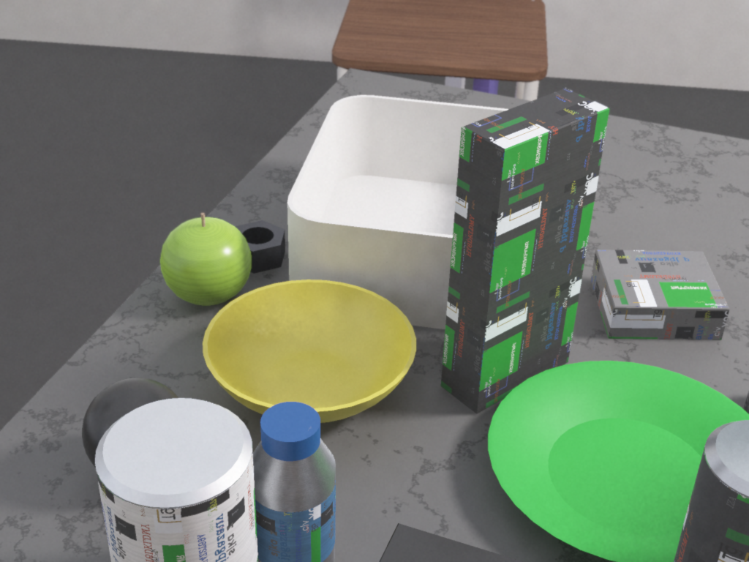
1. Of the bowl at (310, 347) and the point at (212, 488), which has the smaller depth? Answer in a sentence.
The closer one is the point at (212, 488).
2. Of the box at (658, 295) and the bottle at (294, 487), which has the smaller depth? Answer in a sentence.
The closer one is the bottle.
3. Of the point at (518, 189) and the point at (28, 26), which has the smaller depth? Answer in a sentence.
The closer one is the point at (518, 189).
4. Of the point at (500, 355) and the point at (609, 203), which has the smaller depth? Answer in a sentence.
The closer one is the point at (500, 355).
5. Of the plate at (607, 454) and the point at (201, 558), which has the smaller depth? Answer in a sentence.
The closer one is the point at (201, 558).
6. Estimate the camera's range to the point at (649, 508). Report lengths in cm. Answer in a sentence.
It's about 64.1 centimetres away.
7. What distance is there between the bowl at (310, 347) and the box at (658, 295)? Report lengths in cm. Tell me briefly.
Around 24.8 centimetres.
